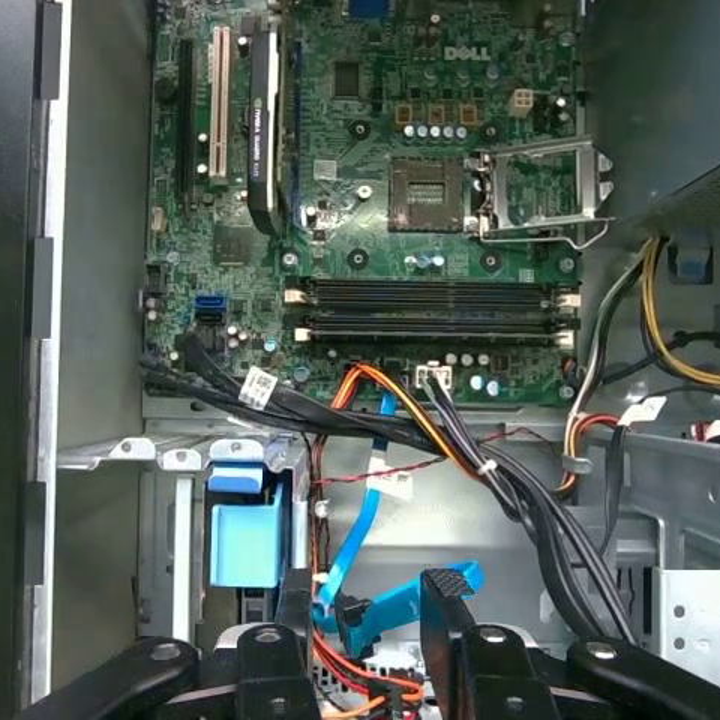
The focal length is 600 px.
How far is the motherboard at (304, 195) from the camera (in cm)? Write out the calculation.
Real size ~ 24.1 cm
Edges: (150, 190), (578, 205)
Apparent size = sqrt((578 - 150)**2 + (205 - 190)**2) = 428 px
Distance from the camera = focal length * real size / apparent size = 600 * 24.1 / 428 = 33.8 cm
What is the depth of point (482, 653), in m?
0.11
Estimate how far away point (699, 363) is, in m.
0.34
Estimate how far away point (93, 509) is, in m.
0.28
